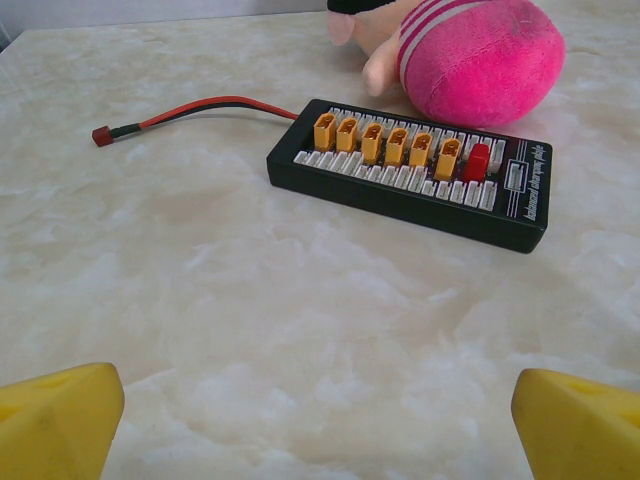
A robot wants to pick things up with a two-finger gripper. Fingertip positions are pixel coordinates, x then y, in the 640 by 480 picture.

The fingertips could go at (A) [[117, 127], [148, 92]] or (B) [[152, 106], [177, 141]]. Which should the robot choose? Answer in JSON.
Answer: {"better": "B", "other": "misses"}

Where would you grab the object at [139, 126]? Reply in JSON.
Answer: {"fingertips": [[203, 132], [226, 95]]}

